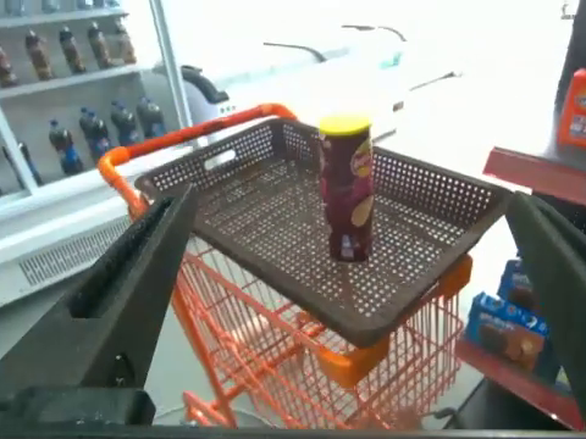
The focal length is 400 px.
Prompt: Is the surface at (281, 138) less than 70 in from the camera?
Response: Yes.

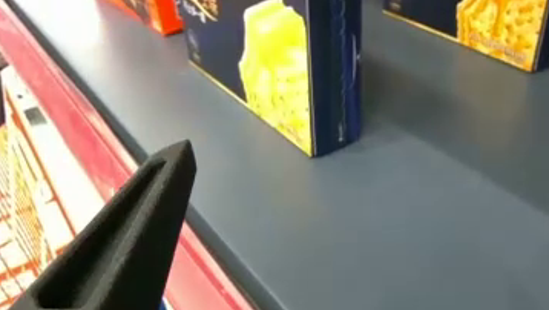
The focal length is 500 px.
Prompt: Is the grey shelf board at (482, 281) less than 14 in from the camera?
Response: Yes.

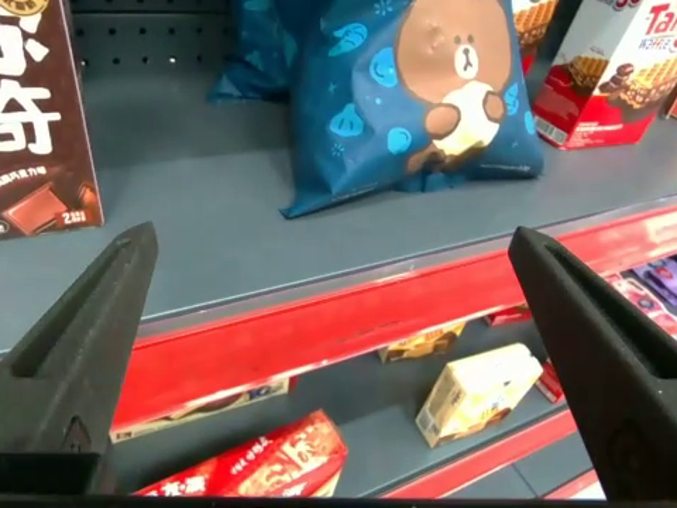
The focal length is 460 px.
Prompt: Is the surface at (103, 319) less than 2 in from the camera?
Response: No.

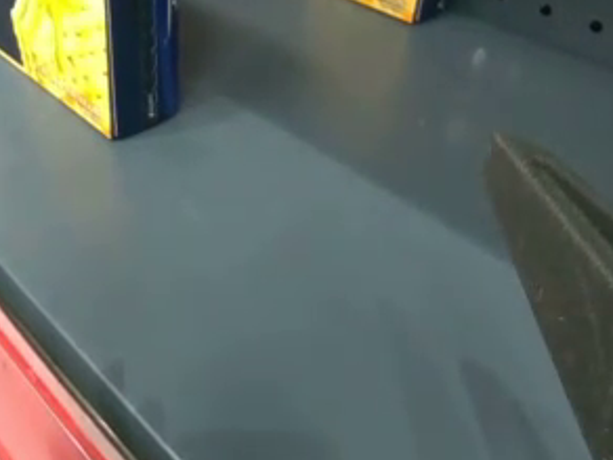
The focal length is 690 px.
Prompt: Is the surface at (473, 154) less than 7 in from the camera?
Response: No.

